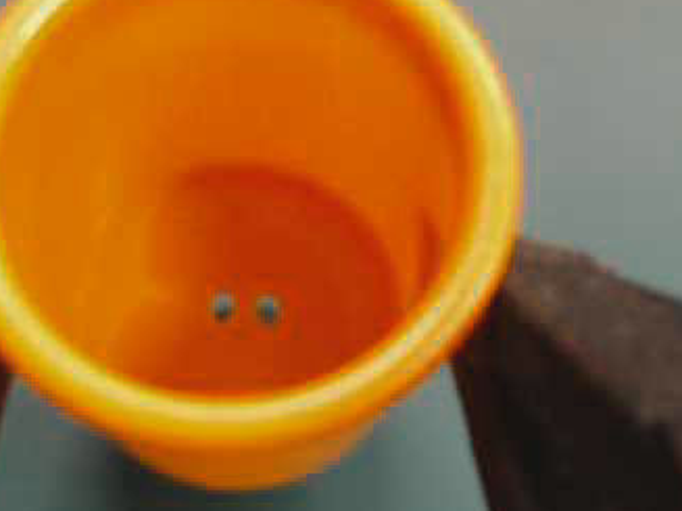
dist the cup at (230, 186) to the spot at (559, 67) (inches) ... 3.2
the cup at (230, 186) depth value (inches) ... 6.4
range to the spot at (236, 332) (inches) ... 6.7
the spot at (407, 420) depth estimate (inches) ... 7.7
